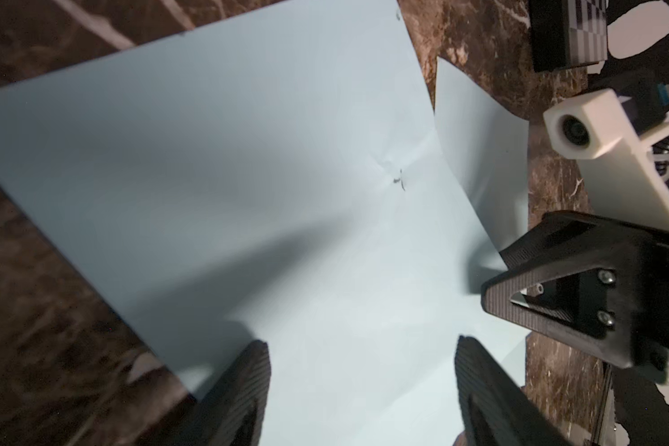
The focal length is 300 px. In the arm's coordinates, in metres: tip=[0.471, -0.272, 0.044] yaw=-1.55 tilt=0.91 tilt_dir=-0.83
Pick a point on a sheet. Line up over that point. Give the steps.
Sheet: pixel (224, 164)
Spot straight below the gripper: (313, 328)
Offset right in the picture ≈ -0.036 m
Offset up in the picture ≈ 0.054 m
Picture right, in the arm's axes = (cos(yaw), sin(yaw)) = (cos(-1.55), sin(-1.55)) = (0.021, -1.000)
Picture up, in the arm's axes = (-sin(yaw), cos(yaw)) = (1.000, 0.021)
Move = offset right · picture right + offset up · picture up = -0.036 · (0.021, -1.000) + 0.054 · (1.000, 0.021) = (0.053, 0.037) m
Goal = tip + move = (0.471, -0.272) + (0.053, 0.037) = (0.524, -0.235) m
Length of the move = √(0.053² + 0.037²) = 0.065 m
Lined up before the move (within 0.02 m)? 0.065 ≥ 0.02, so no
